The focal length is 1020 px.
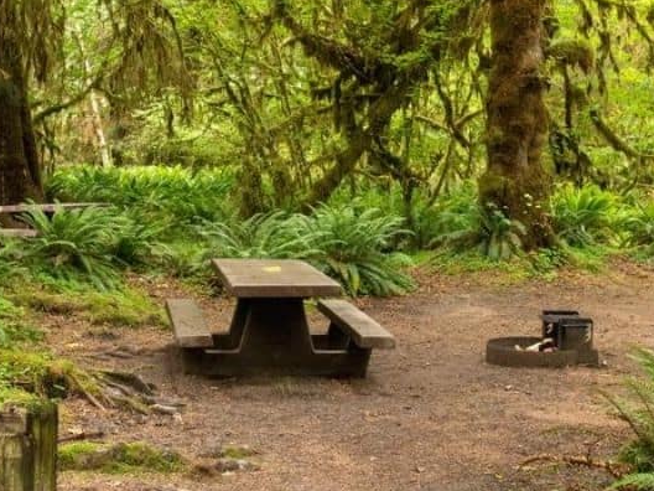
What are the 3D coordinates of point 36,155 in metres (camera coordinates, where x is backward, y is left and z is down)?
(-14.05, 3.99, -1.23)

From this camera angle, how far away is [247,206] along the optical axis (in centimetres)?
1488

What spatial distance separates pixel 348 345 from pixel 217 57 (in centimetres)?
778

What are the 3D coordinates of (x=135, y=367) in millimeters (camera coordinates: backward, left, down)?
(-8058, 1497, 953)

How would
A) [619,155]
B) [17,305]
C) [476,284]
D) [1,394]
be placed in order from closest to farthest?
[1,394] → [17,305] → [476,284] → [619,155]

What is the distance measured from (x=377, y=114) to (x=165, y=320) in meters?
6.55

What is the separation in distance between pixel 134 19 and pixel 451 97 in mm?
7502

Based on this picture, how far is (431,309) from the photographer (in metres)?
11.2

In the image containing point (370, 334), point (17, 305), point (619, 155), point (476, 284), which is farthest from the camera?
point (619, 155)

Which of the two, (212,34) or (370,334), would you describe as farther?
(212,34)

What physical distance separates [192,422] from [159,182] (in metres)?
13.5

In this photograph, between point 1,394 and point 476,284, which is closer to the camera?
point 1,394

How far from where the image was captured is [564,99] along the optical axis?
1641 cm

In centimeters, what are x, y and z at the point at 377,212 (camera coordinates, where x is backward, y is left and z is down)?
(-1425, -70, -46)

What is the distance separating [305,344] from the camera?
801 centimetres

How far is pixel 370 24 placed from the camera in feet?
49.4

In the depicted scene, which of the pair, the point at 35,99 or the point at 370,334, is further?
the point at 35,99

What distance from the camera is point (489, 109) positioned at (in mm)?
13567

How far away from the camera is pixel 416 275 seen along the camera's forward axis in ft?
42.3

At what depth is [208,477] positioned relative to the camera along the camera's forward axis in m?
5.48

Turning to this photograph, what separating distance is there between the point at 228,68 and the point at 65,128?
15.5 m

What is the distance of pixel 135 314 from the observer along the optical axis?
9992 mm

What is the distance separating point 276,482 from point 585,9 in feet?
36.7
